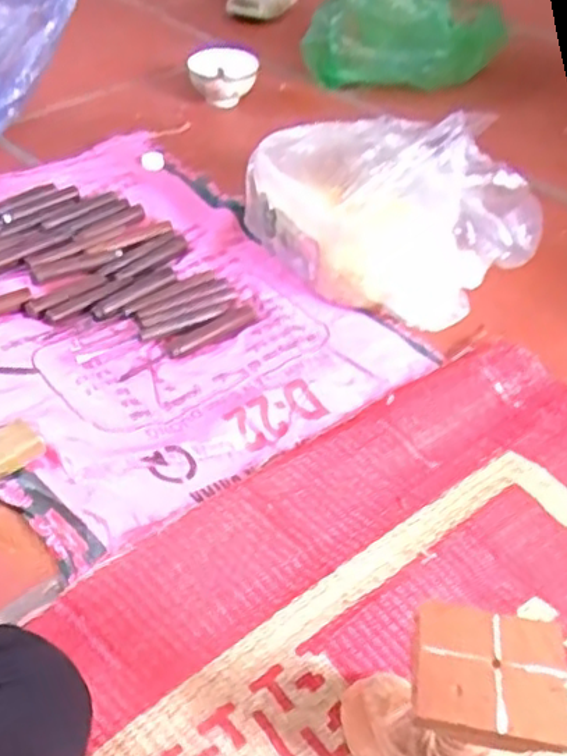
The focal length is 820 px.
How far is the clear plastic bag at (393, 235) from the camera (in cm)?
91.7
